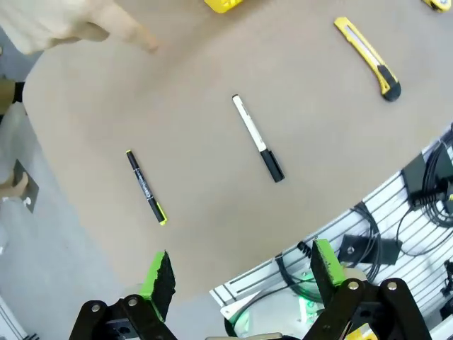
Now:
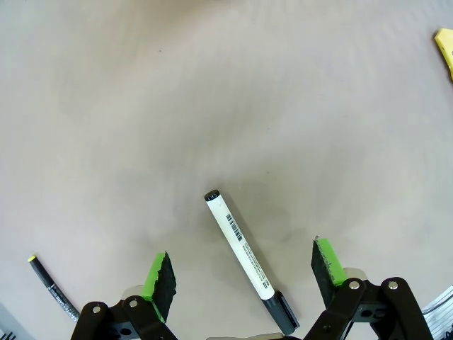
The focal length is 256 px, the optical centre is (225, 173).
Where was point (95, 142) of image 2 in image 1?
[183, 81]
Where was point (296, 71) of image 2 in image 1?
[266, 48]
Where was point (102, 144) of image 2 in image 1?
[187, 81]
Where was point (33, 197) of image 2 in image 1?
[141, 112]
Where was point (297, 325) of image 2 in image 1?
[283, 176]
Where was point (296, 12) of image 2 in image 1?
[265, 26]
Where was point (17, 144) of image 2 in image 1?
[135, 86]
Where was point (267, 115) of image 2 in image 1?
[256, 65]
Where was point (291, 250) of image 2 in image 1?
[272, 125]
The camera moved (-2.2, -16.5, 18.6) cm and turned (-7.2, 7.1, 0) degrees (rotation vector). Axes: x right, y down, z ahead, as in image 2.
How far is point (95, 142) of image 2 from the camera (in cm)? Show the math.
In image 1: (183, 81)
Lens distortion: too large to triangulate
Depth by eye: about 15.6 cm
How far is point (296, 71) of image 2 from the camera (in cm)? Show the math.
In image 1: (266, 48)
Lens distortion: too large to triangulate
Depth by eye: about 13.6 cm
